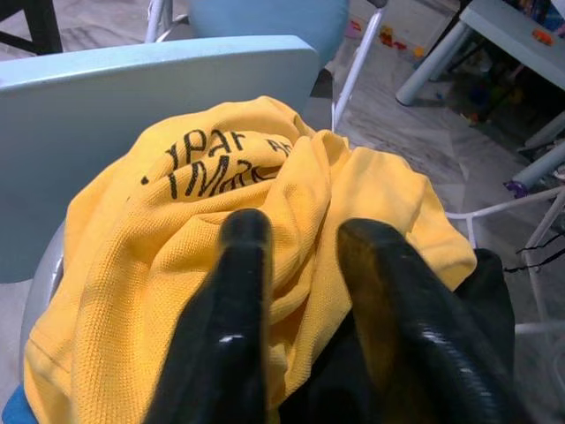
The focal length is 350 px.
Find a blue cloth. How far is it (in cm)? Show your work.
Position in the image: (319, 21)
Opposite edges: (195, 34), (343, 34)
Apparent span = 343 - 195 = 148 px
True span: about 29.0 cm
Distance = focal length * true span / apparent span = 350 * 29.0 / 148 = 68.6 cm
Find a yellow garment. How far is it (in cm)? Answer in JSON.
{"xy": [142, 227], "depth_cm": 14.1}
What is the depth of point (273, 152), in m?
0.20
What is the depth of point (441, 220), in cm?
28.9
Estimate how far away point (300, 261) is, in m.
0.15
